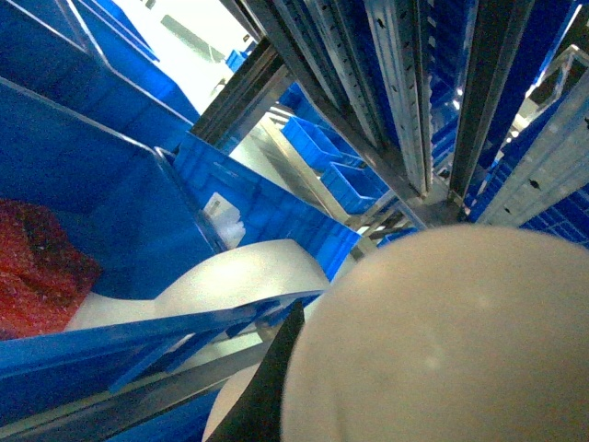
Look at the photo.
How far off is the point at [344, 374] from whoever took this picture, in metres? 0.063 m
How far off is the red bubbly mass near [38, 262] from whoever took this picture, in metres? 0.464 m
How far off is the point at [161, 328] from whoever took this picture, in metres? 0.317 m
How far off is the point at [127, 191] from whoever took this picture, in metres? 0.630 m
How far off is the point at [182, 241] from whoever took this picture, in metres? 0.605 m
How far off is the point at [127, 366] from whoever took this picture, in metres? 0.371 m
